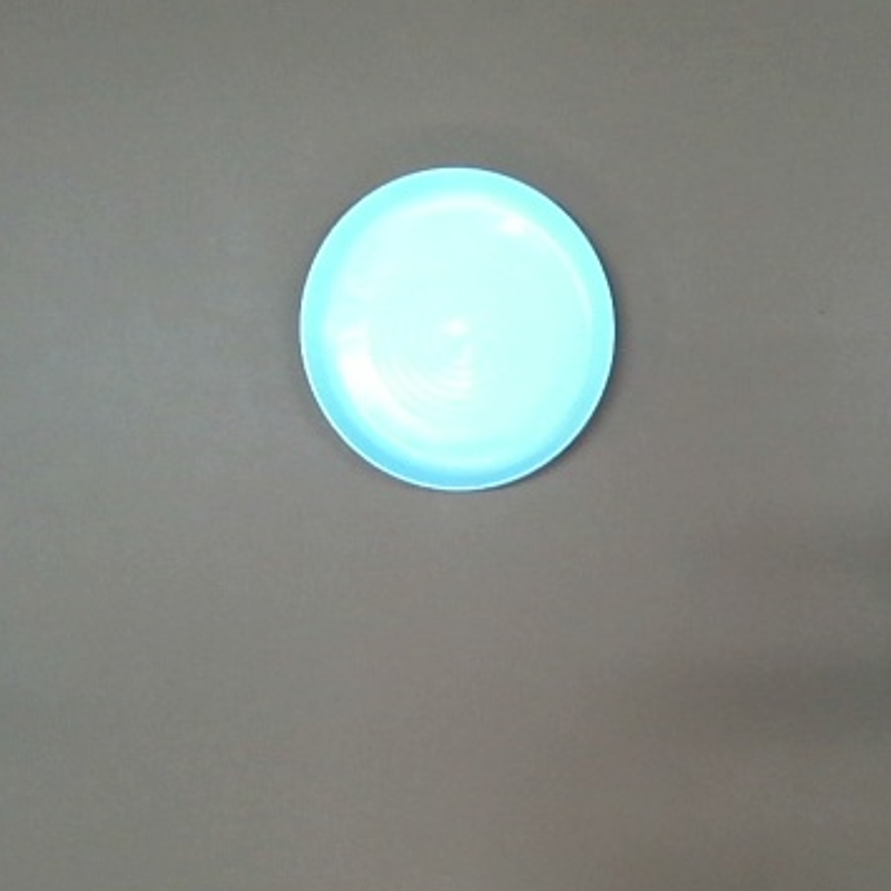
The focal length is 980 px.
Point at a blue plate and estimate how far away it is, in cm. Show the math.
Pixel: (458, 320)
Edge pixels: (458, 169), (458, 488)
Span in pixels = 488 − 169 = 319 px
Physical span ≈ 18.4 cm
Distance = focal length × physical span / span in pixels = 980 × 18.4 / 319 = 56.5 cm
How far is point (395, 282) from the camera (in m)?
0.57
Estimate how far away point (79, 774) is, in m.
0.63
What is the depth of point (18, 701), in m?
0.62
